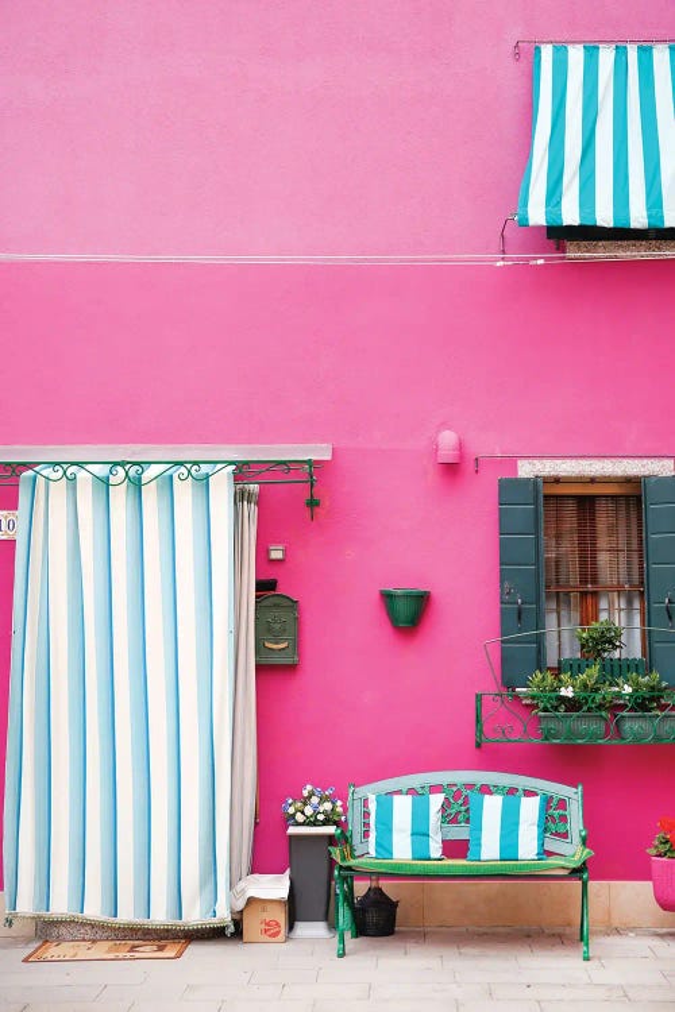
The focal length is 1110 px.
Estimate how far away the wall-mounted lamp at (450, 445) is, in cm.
652.0
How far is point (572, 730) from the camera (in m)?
6.176
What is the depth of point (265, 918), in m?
6.105
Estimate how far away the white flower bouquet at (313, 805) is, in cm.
627.3
